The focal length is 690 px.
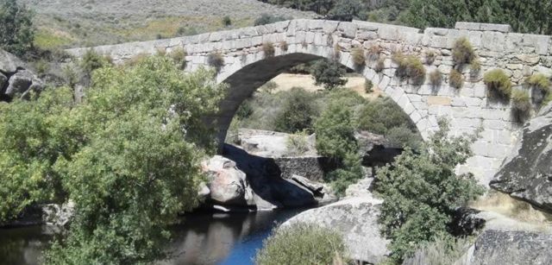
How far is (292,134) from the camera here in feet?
108

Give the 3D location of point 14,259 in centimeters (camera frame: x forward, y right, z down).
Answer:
(1440, -544, 264)

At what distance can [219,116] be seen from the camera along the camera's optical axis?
73.2 feet

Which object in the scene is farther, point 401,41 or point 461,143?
point 401,41

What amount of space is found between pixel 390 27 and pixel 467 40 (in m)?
1.96

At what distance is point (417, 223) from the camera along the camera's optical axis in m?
9.26

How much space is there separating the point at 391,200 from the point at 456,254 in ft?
5.06

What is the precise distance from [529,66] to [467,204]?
4757 millimetres

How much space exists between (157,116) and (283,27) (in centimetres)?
819

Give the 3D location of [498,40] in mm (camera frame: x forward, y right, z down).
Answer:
(14031, 4500, -1870)

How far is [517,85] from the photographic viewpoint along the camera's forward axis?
45.9 feet

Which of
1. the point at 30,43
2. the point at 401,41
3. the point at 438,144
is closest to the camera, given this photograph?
the point at 438,144

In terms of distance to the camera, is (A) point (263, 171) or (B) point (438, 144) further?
(A) point (263, 171)

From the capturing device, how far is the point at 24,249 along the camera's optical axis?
15.2 metres

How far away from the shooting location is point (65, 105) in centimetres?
1312

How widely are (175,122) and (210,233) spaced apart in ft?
28.2

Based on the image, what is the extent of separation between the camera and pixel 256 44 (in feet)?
60.8

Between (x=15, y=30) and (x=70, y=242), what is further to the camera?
(x=15, y=30)

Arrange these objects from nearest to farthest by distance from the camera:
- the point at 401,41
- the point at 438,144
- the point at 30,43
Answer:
the point at 438,144
the point at 401,41
the point at 30,43

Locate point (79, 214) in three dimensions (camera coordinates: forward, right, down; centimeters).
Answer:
(1018, -288, 120)

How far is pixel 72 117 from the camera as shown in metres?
10.9

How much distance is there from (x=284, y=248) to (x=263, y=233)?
339 inches

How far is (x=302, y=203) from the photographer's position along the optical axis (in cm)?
2355
